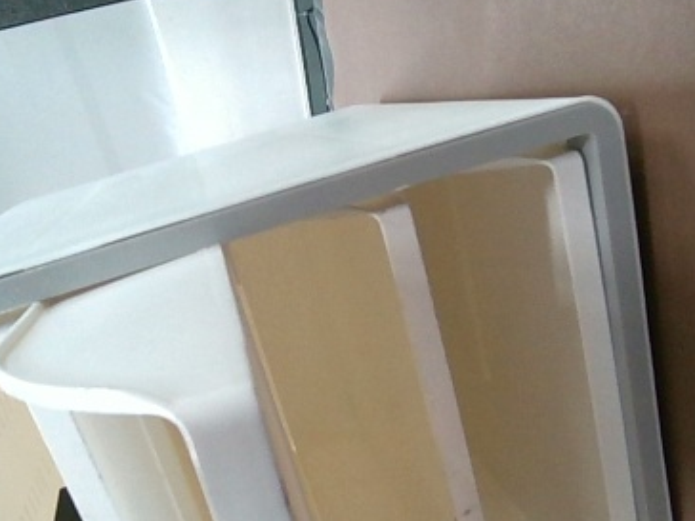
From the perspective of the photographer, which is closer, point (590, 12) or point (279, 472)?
point (279, 472)

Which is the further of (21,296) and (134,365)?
(21,296)

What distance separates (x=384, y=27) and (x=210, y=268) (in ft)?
1.156

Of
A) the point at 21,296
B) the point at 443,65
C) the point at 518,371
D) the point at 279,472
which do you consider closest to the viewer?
the point at 279,472

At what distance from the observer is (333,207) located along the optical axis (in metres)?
0.254

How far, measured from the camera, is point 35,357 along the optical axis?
173mm

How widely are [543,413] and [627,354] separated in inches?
3.58

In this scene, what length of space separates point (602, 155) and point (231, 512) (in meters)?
0.200

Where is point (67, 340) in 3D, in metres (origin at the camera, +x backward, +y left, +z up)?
(-0.183, 0.070, -0.020)

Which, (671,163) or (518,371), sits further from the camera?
(518,371)

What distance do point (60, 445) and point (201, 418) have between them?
0.151 meters

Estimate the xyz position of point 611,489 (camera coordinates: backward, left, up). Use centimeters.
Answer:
(-31.4, -11.6, -10.0)

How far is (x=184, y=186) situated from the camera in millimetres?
341

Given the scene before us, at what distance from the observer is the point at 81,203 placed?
0.401 metres

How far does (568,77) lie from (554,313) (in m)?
0.099

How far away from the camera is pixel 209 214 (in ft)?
0.813

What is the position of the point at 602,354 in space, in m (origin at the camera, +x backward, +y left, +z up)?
(-0.296, -0.103, -0.038)

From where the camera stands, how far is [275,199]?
250 millimetres

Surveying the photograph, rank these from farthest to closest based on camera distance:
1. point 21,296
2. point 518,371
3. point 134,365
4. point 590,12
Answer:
point 518,371 > point 590,12 > point 21,296 > point 134,365

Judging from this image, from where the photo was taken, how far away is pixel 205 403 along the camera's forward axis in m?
0.123

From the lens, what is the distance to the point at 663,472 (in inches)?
12.08

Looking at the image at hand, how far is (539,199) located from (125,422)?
17.7cm

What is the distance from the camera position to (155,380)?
0.135 m
